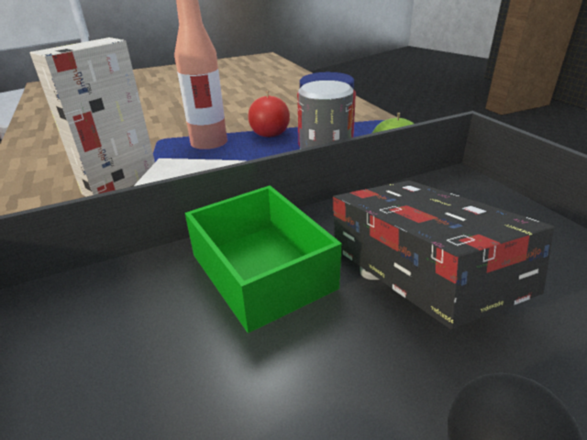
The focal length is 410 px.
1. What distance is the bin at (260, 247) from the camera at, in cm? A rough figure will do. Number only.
43
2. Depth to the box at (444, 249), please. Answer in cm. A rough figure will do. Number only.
27
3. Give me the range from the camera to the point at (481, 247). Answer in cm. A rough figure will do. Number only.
27
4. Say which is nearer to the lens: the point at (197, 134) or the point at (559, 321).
point at (559, 321)
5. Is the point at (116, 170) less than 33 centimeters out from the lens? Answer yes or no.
No.
